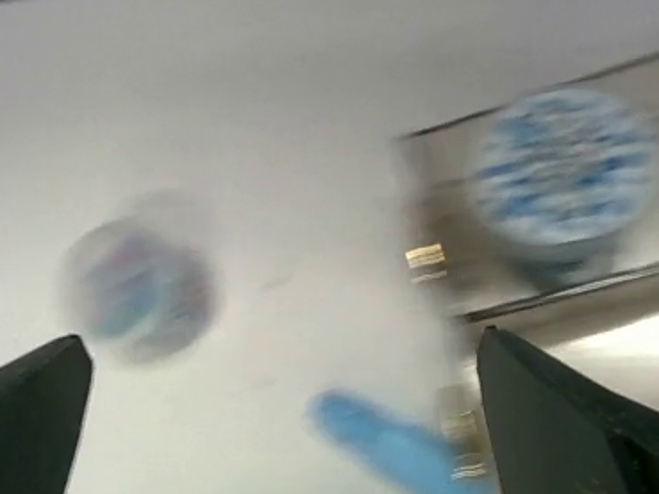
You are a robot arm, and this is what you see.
The distance from the camera to the spot at pixel (88, 329) is 33.5 cm.
Relative to the camera, the spot at pixel (229, 232) sits at a depth of 37.8 cm.
The vector from the spot at pixel (472, 222) to the spot at pixel (88, 329) has a length of 18.8 cm.
Along the optical axis, the spot at pixel (181, 136) lies beyond the spot at pixel (472, 222) by 13.4 cm.
The depth of the spot at pixel (611, 357) exceeds that of the spot at pixel (65, 427) by 16.4 cm.
The camera is separated from the spot at pixel (63, 102) by 44.4 cm.
The actual distance between the spot at pixel (181, 136) and the spot at pixel (63, 102) is close to 9.6 cm.
